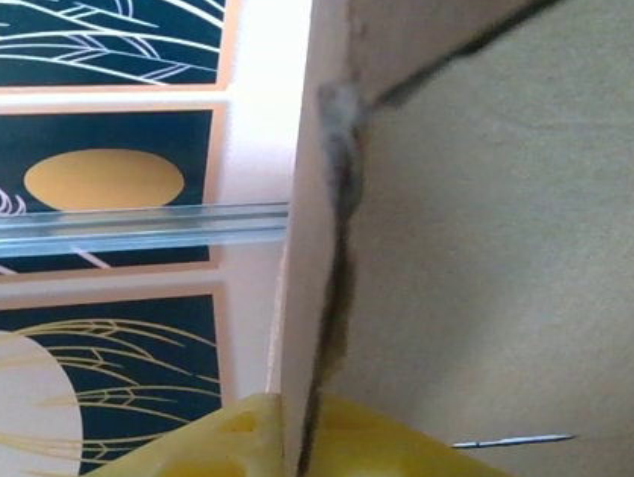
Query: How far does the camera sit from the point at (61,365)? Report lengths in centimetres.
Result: Around 69.9 cm
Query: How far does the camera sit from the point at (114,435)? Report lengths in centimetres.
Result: Around 68.5 cm
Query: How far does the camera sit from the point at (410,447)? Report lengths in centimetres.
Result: Around 7.4 cm
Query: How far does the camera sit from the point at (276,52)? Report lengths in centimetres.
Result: Around 51.2 cm
